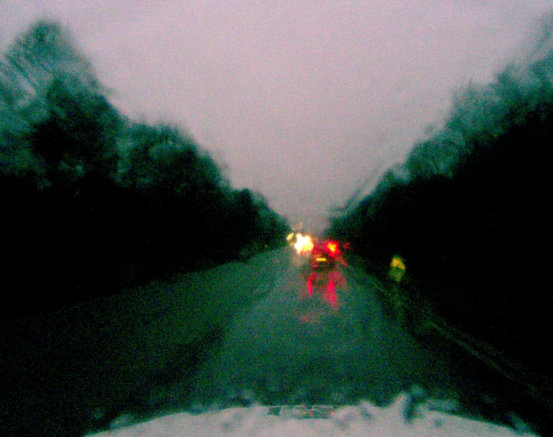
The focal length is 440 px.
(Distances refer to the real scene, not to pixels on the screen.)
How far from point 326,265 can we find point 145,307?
1395 cm

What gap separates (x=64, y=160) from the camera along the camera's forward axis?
22.1 metres

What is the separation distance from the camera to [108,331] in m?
7.29

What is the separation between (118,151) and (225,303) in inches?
751

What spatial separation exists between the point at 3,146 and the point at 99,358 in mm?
13088

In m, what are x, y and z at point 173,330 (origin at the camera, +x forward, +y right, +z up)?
(7.55, -1.78, -1.91)

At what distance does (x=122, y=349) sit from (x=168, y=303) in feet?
15.0

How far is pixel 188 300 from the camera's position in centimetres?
1109

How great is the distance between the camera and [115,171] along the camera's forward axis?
2572cm

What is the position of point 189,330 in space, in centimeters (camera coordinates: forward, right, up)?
(742, -148, -188)

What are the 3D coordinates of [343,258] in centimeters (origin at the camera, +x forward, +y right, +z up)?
(2276, 339, -213)

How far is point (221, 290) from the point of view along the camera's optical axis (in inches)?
501

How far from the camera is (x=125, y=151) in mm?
26899

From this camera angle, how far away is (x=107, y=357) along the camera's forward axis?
5950 millimetres

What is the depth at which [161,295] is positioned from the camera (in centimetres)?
1218

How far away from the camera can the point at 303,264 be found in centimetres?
2280
